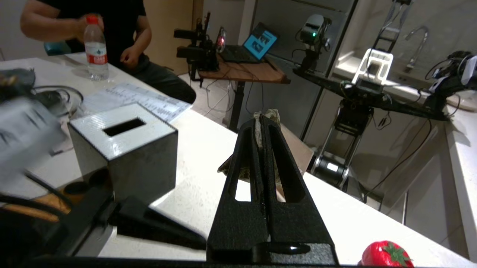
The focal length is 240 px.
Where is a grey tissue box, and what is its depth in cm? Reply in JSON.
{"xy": [130, 148], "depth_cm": 39.6}
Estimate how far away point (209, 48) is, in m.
1.23
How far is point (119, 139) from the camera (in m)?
0.41
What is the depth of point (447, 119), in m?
1.11
